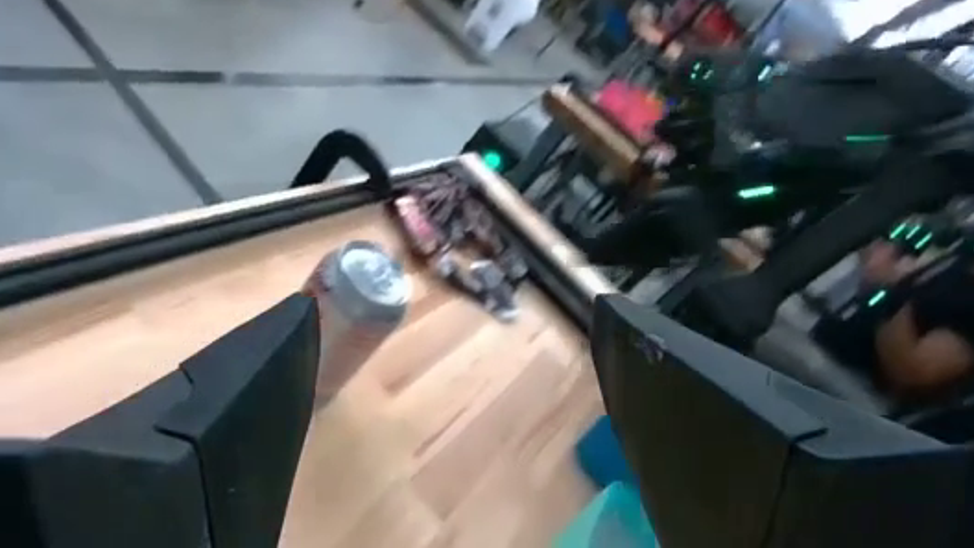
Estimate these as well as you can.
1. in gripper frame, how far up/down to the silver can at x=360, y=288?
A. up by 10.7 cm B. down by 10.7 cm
B
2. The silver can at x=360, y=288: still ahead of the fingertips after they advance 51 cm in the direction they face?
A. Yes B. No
B
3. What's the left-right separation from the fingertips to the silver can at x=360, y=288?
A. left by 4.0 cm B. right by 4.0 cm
A
